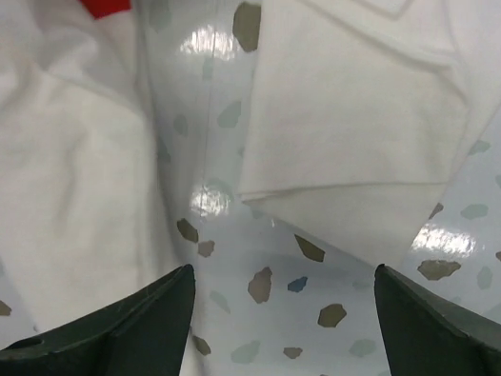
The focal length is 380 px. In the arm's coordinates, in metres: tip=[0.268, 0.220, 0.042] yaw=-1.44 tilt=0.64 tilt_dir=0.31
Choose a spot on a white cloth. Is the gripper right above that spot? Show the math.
White cloth: pixel (378, 89)
Going straight down, the gripper lands at: (294, 249)
Gap right in the picture ≈ 0.036 m
Gap up in the picture ≈ 0.073 m
Picture right, in the arm's axes = (cos(yaw), sin(yaw)) = (cos(-1.44), sin(-1.44)) = (0.130, -0.991)
Picture up, in the arm's axes = (-sin(yaw), cos(yaw)) = (0.991, 0.130)
Move = gap right · picture right + gap up · picture up = 0.036 · (0.130, -0.991) + 0.073 · (0.991, 0.130) = (0.077, -0.026) m
Target = tip + move = (0.268, 0.220) + (0.077, -0.026) = (0.345, 0.194) m
Distance to move = √(0.077² + (-0.026)²) = 0.081 m
Lined up (within 0.02 m)? 0.081 ≥ 0.02, so no
